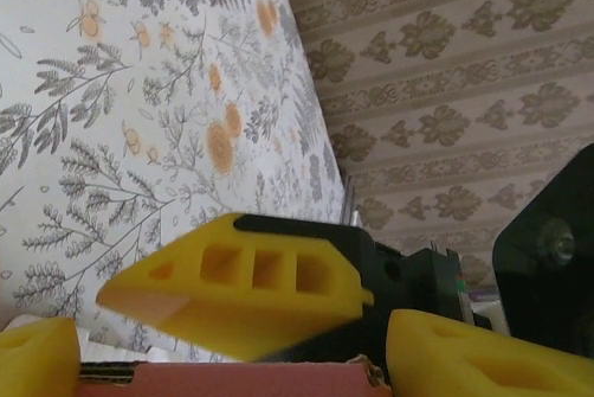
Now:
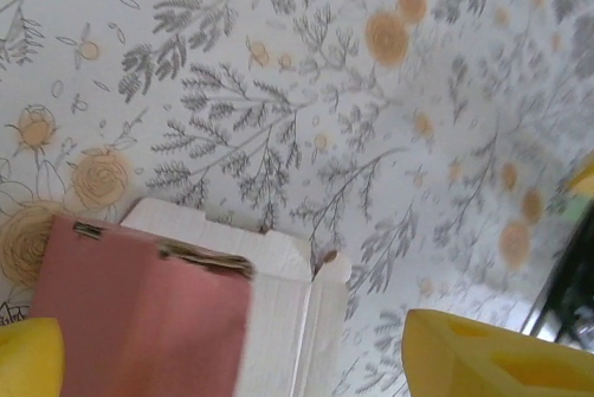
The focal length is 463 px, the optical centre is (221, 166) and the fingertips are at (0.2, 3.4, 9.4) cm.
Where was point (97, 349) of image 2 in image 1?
out of view
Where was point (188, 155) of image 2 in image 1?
[64, 254]
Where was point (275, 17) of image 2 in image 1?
[145, 105]
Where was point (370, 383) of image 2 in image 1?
out of view
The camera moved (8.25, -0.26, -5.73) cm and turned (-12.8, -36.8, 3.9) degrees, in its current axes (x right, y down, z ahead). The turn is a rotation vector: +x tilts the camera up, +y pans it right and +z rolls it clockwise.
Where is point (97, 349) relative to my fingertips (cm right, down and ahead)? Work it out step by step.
Match in image 1: out of view, so can't triangulate
Depth ≈ 11.3 cm
Right of the camera = (x - centre x) * depth / focal length = (97 - 221) * 11.3 / 463 = -3.0 cm
Down from the camera = (y - centre y) * depth / focal length = (349 - 166) * 11.3 / 463 = 4.5 cm
From the fingertips = (right, down, depth) - fingertips = (-3.0, 4.5, 11.3) - (0.2, 3.4, 9.4) = (-3.2, 1.1, 1.9) cm
Between the fingers? maybe
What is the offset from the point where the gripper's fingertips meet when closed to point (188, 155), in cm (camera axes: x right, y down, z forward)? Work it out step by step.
Match in image 1: (64, 254)
Lens distortion: small
Without the rotation = (64, 254) rotated by (12.8, 36.8, -3.9) degrees = (376, 146)
Disparity in x = 376 - 188 = 188 px
Pixels from centre = 376 - 221 = 155 px
Depth = (focal length * move right - pixels from centre * move ahead) / disparity = (463 * 8.25 - 155 * (-5.73)) / 188 = (3819.75 - (-888.15)) / 188 = 4707.9 / 188 = 25.0 cm
Right of the camera = (x - centre x) * depth / focal length = (188 - 221) * 25.0 / 463 = -1.8 cm
Down from the camera = (y - centre y) * depth / focal length = (155 - 166) * 25.0 / 463 = -0.6 cm
From the fingertips = (right, down, depth) - fingertips = (-1.8, -0.6, 25.0) - (0.2, 3.4, 9.4) = (-2.0, -4.0, 15.6) cm
Between the fingers? no
